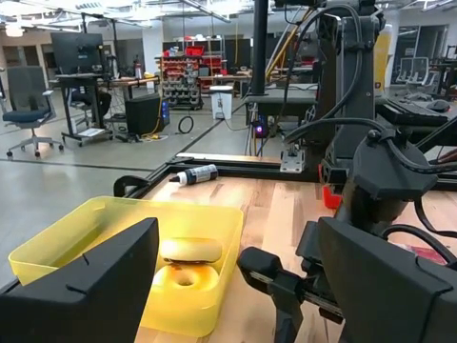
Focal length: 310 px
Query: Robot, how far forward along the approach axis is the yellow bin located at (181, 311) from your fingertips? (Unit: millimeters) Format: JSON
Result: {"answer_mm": 148}
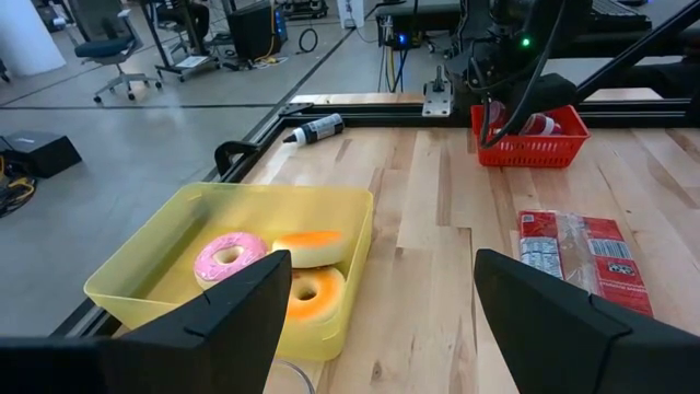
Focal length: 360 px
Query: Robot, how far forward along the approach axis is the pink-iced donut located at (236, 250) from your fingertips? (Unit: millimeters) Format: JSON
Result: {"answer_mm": 269}
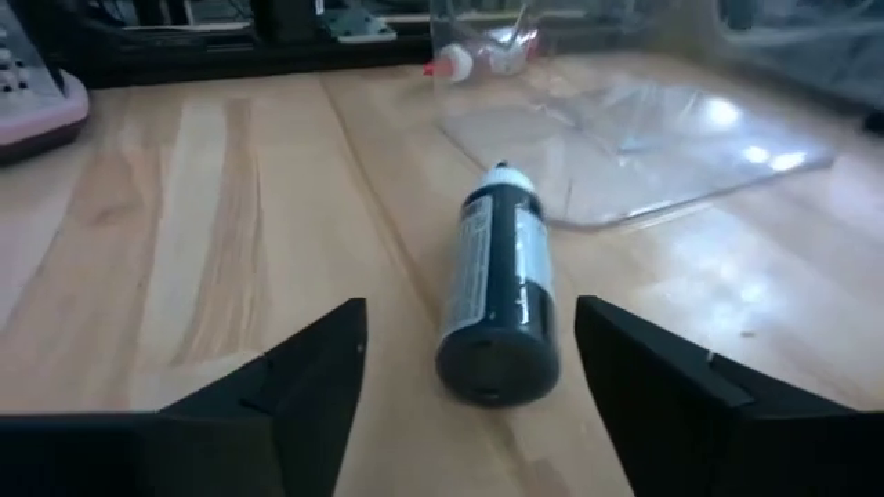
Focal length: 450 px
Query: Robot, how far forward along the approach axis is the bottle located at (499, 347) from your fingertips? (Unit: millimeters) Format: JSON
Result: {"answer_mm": 8}
